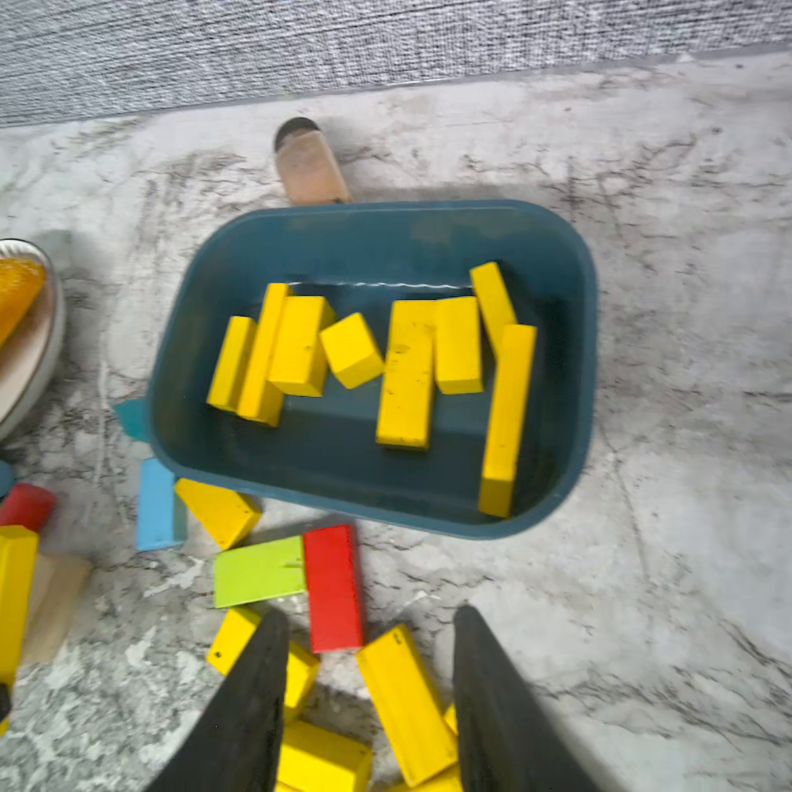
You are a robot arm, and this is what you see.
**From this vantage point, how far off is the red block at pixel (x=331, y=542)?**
Somewhere near 10.2in.

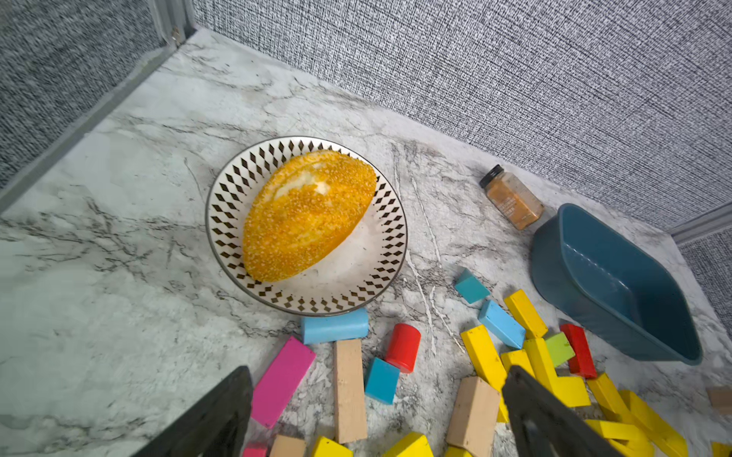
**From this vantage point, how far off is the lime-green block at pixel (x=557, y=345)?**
Somewhere near 12.9in.

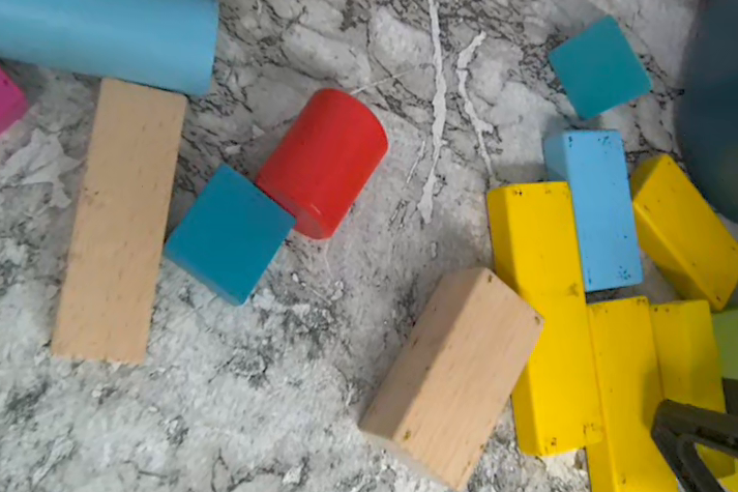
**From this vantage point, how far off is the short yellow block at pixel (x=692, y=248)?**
Somewhere near 10.9in.

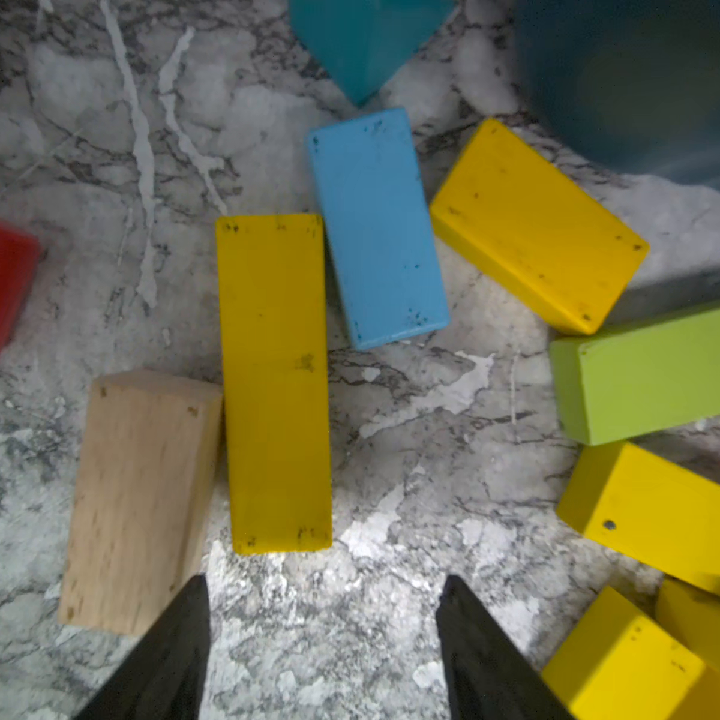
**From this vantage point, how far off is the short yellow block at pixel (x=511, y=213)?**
Somewhere near 4.3in.

